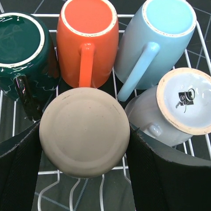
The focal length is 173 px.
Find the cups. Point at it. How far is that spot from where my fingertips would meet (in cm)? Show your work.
Where the fingertips would meet: pixel (84, 125), depth ≈ 14.9 cm
Cups: pixel (87, 48), depth ≈ 17.1 cm
Ahead = object depth − fingertip depth = 17.1 − 14.9 = 2.2 cm
Right of the fingertips ≈ 0.2 cm
Down from the fingertips ≈ -7.4 cm
Total distance = √(ahead² + right² + down²) = √(2.2² + 0.2² + (-7.4)²) = 7.7 cm
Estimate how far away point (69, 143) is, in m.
0.108
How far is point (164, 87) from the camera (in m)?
0.160
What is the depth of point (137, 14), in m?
0.186
